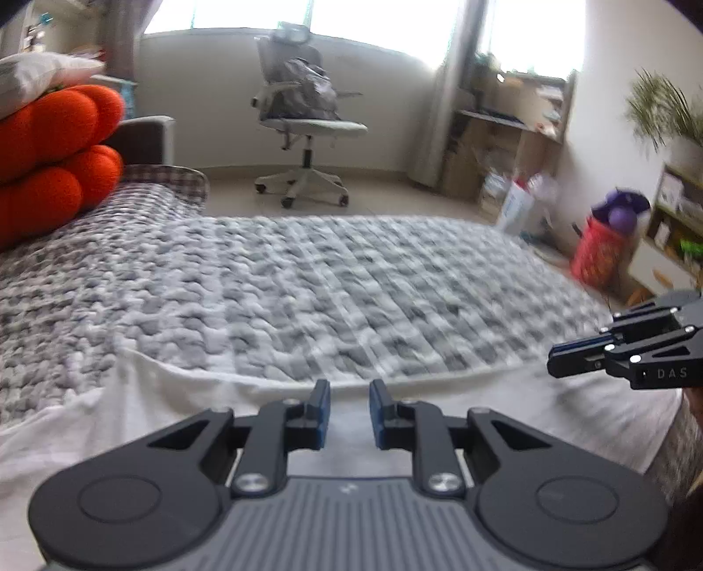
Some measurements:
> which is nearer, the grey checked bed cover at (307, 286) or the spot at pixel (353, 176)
the grey checked bed cover at (307, 286)
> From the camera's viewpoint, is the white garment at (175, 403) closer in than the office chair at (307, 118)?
yes
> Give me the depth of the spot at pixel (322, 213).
66.0 in
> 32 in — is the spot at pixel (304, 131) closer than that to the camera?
no
